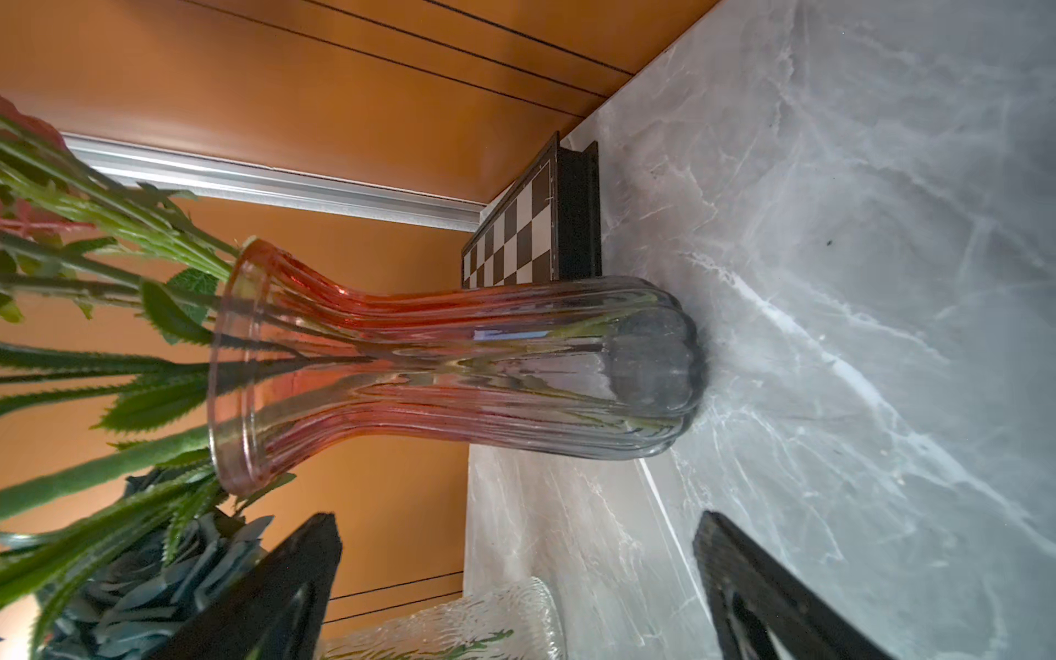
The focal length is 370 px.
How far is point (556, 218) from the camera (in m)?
0.30
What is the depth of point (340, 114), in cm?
39.7
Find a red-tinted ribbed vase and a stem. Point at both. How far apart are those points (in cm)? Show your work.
Red-tinted ribbed vase: pixel (562, 367), depth ≈ 18.3 cm
Stem: pixel (137, 459), depth ≈ 12.0 cm
Gap across the image ≈ 14.8 cm
Depth gap = 18.3 − 12.0 = 6.3 cm
Straight-line distance = √(gap across the image² + depth gap²) = √(14.8² + 6.3²) = 16.1 cm
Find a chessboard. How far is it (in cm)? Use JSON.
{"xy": [537, 241], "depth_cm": 32.3}
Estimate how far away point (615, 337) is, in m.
0.19
